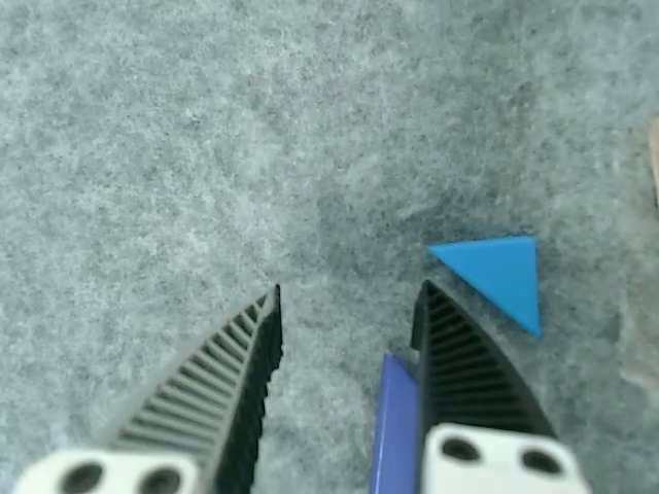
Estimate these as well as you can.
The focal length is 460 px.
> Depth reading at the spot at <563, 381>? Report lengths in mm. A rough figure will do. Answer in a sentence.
Its depth is about 152 millimetres.
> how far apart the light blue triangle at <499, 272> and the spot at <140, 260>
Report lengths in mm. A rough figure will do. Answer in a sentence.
They're about 122 millimetres apart.
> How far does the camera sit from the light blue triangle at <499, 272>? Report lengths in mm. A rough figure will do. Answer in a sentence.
The light blue triangle at <499, 272> sits about 149 millimetres away.
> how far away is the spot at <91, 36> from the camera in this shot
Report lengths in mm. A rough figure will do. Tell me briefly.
Roughly 165 millimetres from the viewpoint.
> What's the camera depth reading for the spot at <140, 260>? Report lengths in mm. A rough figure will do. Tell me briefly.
Depth: 164 millimetres.
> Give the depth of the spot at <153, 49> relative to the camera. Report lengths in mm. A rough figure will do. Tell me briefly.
About 163 millimetres.
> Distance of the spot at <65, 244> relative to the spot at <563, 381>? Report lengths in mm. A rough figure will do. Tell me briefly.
Roughly 177 millimetres in a straight line.
